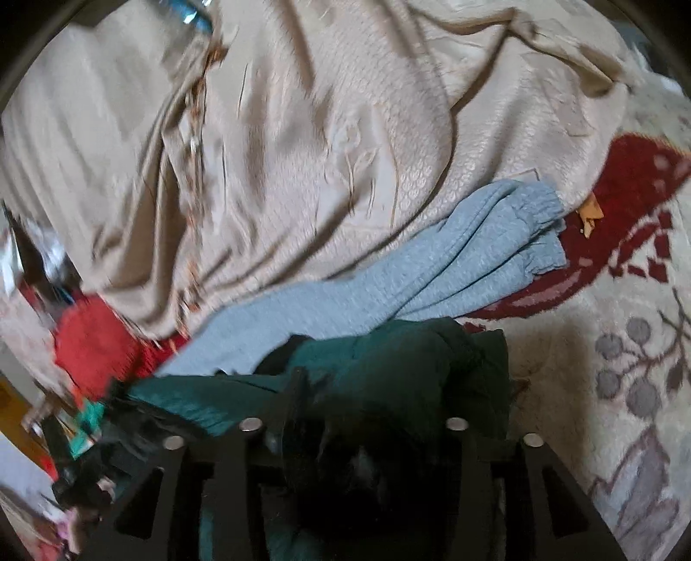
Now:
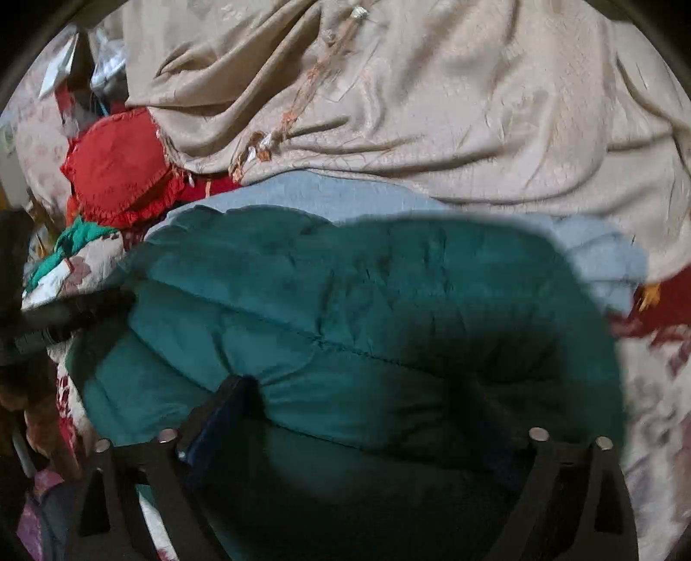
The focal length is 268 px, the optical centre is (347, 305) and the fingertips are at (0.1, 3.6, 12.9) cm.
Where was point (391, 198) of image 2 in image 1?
[290, 301]
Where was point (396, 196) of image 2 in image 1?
[293, 297]
